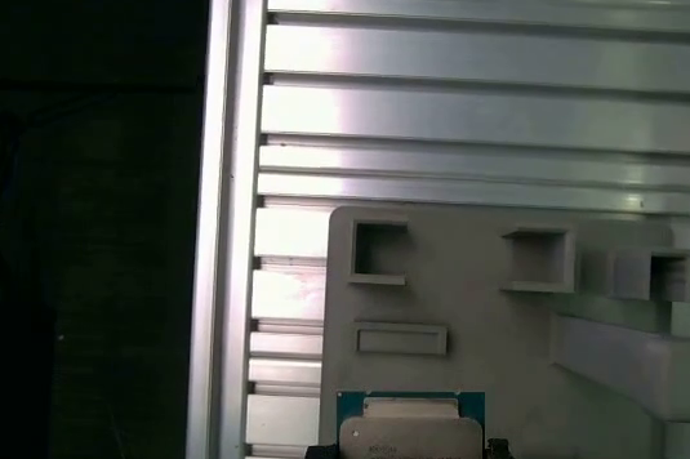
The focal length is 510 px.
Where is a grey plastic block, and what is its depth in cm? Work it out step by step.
Pixel: (681, 379)
Edges: (638, 402), (650, 333)
Size in the image = sqrt((650 - 638)^2 + (402 - 333)^2) = 70 px
Real size: about 2.7 cm
Depth = focal length * real size / size in the image = 510 * 2.7 / 70 = 19.7 cm
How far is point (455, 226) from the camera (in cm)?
32.2
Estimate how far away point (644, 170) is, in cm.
32.9
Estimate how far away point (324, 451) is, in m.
0.147
